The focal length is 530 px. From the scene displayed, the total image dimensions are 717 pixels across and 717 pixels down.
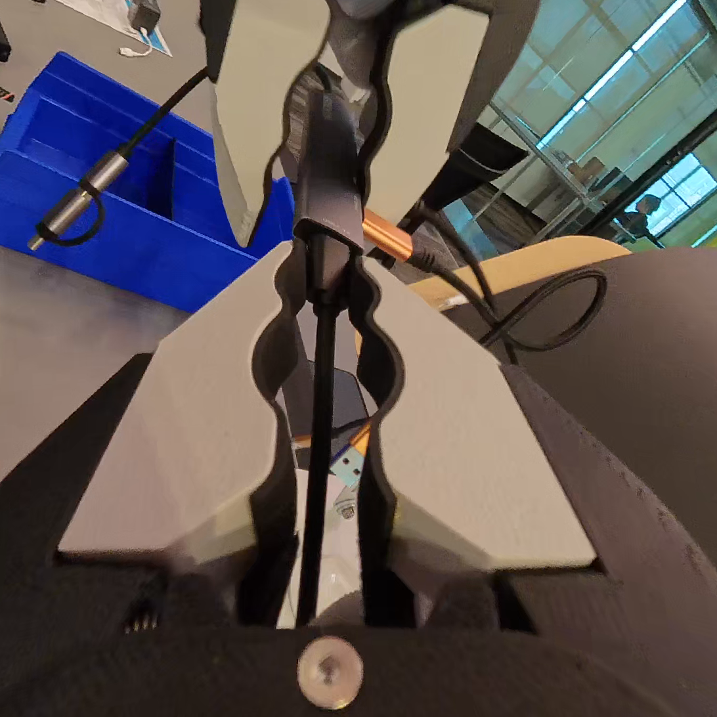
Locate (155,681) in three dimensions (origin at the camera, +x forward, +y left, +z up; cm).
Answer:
(5.1, 1.9, -2.9)

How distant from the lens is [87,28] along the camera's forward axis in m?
0.905

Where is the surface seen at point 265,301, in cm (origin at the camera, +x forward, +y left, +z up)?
(10.8, 1.9, 1.3)

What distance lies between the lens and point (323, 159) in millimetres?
168

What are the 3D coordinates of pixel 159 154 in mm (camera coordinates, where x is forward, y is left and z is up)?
(588, 236, 247)

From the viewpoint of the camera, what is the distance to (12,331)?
393mm

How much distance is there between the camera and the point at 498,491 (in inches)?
2.95

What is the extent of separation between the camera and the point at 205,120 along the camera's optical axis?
973 millimetres

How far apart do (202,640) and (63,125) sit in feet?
2.099

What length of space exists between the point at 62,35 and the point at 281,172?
17.54 inches

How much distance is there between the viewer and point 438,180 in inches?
54.84

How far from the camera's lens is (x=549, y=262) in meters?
0.423

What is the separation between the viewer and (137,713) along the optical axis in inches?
1.93

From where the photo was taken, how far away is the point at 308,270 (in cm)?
14.0
